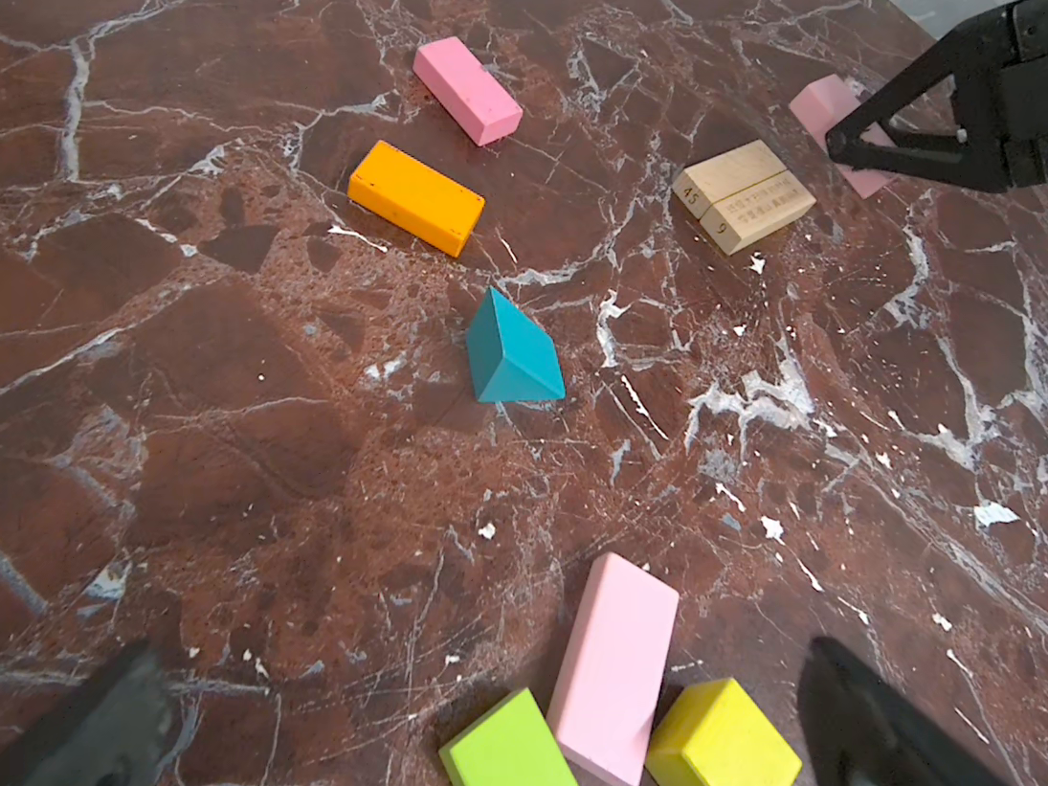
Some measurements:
Is the pink bar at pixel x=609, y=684 too wide to go between the gripper's fingers at their full opening of 1.4cm? Yes or no?
Yes
Keeping the camera still, which direction would the yellow cube at pixel x=724, y=765 have to move to be centred left-to-right in the image? Answer left or right.
Left
What is the camera-frame offset (left/right, up/down, forward/back) of the yellow cube at pixel x=724, y=765 relative to the pink bar at pixel x=609, y=684?
Right: 3.1cm, down: 1.4cm, back: 1.7cm
